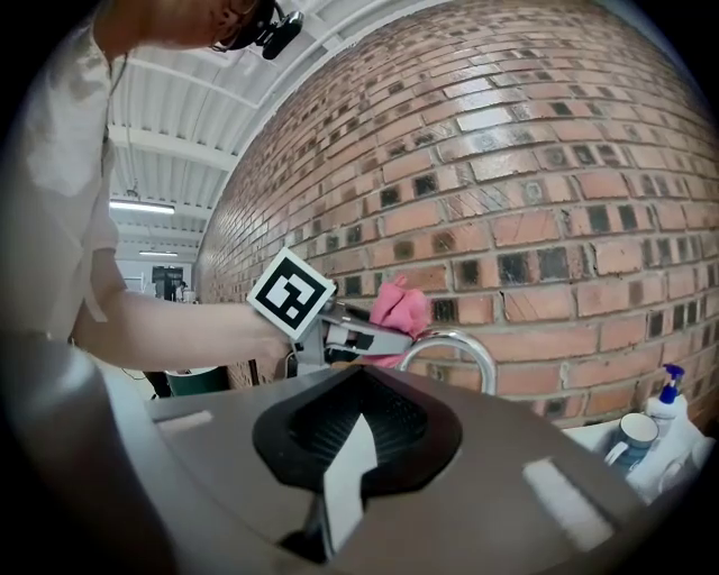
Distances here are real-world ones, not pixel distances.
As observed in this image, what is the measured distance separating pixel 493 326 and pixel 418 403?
0.251 m

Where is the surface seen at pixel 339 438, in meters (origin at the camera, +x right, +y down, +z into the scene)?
(-0.013, 0.091, 0.079)

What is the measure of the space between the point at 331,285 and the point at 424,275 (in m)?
0.202

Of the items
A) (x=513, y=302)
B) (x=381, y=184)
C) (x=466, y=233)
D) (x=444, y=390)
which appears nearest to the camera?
(x=444, y=390)

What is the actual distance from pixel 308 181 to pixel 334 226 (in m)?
0.234

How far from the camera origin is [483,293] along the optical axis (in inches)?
9.41

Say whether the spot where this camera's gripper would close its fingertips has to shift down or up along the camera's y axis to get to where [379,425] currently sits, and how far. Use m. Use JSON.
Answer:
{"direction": "down", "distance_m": 0.032}

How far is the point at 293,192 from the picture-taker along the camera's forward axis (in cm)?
56.0

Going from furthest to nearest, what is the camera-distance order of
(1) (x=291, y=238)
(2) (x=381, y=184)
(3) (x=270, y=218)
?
1. (3) (x=270, y=218)
2. (1) (x=291, y=238)
3. (2) (x=381, y=184)

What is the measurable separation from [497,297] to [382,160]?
0.373 metres

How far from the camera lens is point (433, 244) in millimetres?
288

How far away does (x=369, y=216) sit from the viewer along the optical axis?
0.368 m

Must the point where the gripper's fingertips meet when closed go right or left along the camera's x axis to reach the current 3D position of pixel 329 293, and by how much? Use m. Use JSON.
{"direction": "left", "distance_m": 0.022}

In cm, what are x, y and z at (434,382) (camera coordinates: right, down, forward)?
(3.9, 5.3, 8.0)

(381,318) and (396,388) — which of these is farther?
(381,318)

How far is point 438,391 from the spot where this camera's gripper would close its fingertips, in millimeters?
57

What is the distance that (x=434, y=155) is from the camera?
0.909 feet

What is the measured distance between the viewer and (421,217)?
29.9 centimetres

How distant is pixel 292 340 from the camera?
0.503 feet

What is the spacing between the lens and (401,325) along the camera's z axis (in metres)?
0.206

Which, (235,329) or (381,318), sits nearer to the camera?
(235,329)

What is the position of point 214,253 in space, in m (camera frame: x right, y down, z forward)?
(-1.768, -0.369, 1.643)

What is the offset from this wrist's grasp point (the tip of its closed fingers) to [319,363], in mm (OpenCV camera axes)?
(-36, 29, 58)

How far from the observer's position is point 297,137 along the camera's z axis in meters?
0.587

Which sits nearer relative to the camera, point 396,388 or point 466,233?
point 396,388

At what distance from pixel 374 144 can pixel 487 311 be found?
17.70 inches

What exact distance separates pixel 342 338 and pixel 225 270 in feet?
4.950
